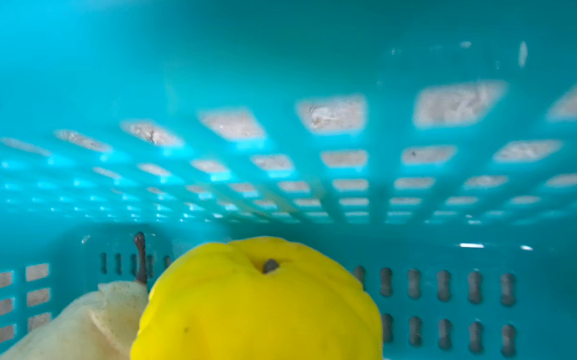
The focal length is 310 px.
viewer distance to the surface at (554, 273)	3.8 in
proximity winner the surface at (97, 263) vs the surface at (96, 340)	the surface at (96, 340)
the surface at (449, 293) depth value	4.2 in
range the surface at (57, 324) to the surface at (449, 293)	5.3 in
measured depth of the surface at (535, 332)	3.9 in
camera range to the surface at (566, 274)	3.8 in
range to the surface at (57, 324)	4.0 in
